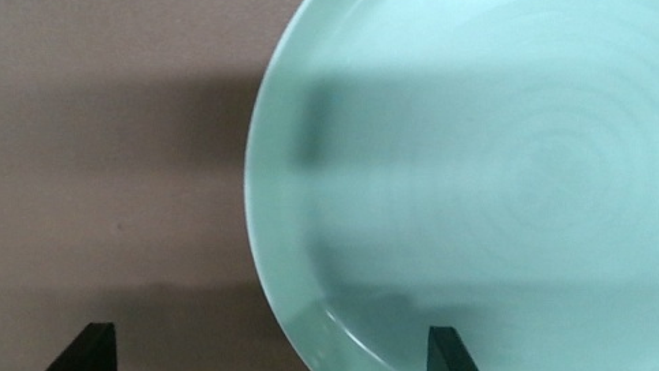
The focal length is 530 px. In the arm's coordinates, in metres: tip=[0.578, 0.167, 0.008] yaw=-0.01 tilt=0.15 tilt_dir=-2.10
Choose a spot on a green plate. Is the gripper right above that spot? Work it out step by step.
Green plate: pixel (521, 160)
Going straight down, the gripper lands at: (278, 316)
Gap right in the image ≈ 0.075 m
Gap up in the image ≈ 0.054 m
Image right, in the arm's axes = (cos(yaw), sin(yaw)) = (cos(-0.01), sin(-0.01)) = (1.000, -0.010)
Image up, in the arm's axes = (-sin(yaw), cos(yaw)) = (0.010, 1.000)
Move = gap right × image right + gap up × image up = 0.075 × (1.000, -0.010) + 0.054 × (0.010, 1.000) = (0.076, 0.053) m
Target = tip + move = (0.578, 0.167) + (0.076, 0.053) = (0.654, 0.220) m
Length of the move = √(0.076² + 0.053²) = 0.093 m
Lined up (within 0.02 m)? 0.093 ≥ 0.02, so no
